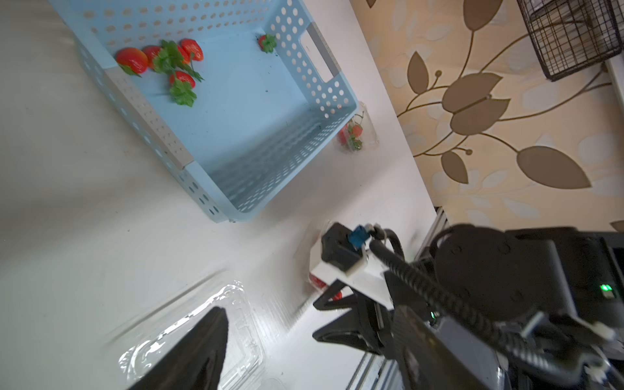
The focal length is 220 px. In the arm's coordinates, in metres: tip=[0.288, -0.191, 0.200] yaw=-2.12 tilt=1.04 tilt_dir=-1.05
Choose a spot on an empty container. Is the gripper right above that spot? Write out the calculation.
Empty container: pixel (243, 324)
Spot straight below the gripper: (198, 300)
Offset right in the image ≈ 0.052 m
Offset up in the image ≈ -0.024 m
Image right, in the arm's axes = (cos(yaw), sin(yaw)) = (cos(-2.12), sin(-2.12)) = (-0.522, -0.853)
Image up, in the arm's axes = (-sin(yaw), cos(yaw)) = (0.853, -0.522)
Move = offset right × image right + offset up × image up = 0.052 × (-0.522, -0.853) + (-0.024) × (0.853, -0.522) = (-0.048, -0.032) m
New position = tip + move = (0.288, -0.191) + (-0.048, -0.032) = (0.240, -0.223) m
Distance to move = √((-0.048)² + (-0.032)²) = 0.058 m
Lined up (within 0.02 m)? 0.058 ≥ 0.02, so no
